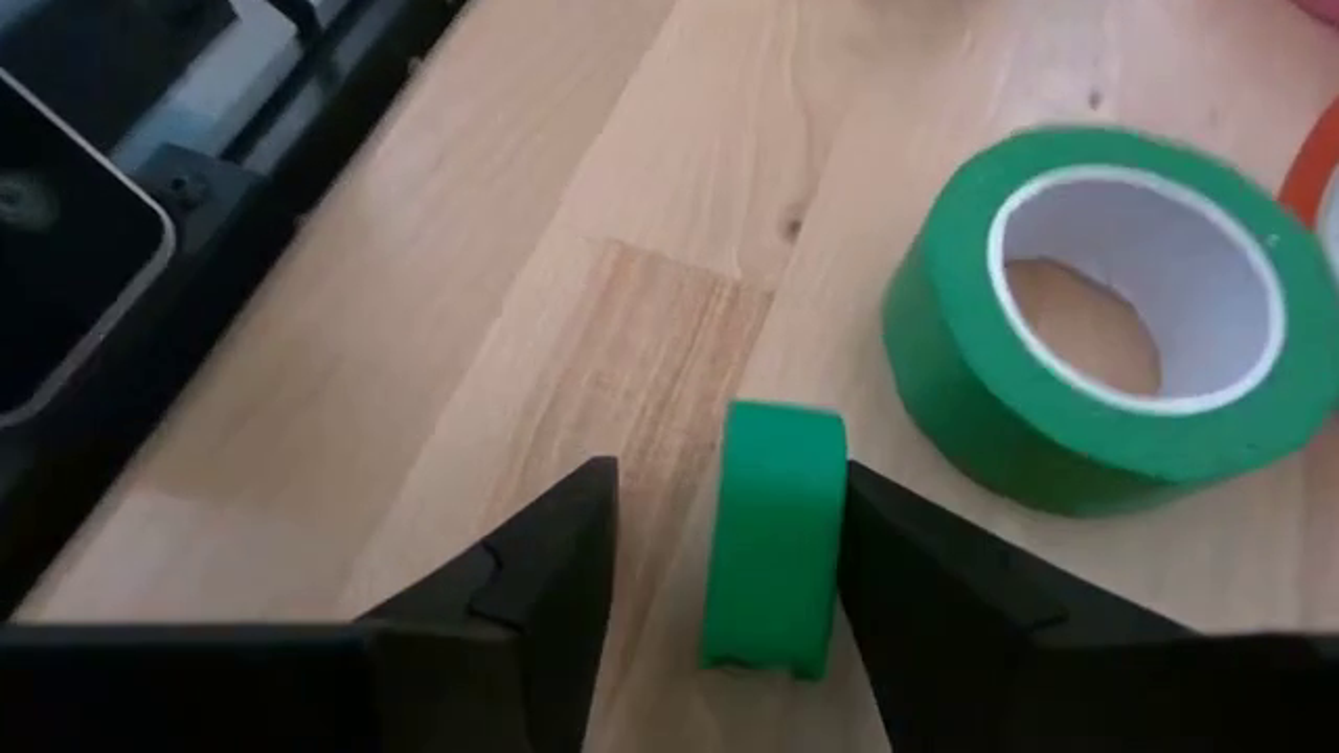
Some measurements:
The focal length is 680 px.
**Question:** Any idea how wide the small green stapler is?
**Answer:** 2 centimetres.

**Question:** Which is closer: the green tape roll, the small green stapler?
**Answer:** The small green stapler.

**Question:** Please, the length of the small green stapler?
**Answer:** 4 centimetres.

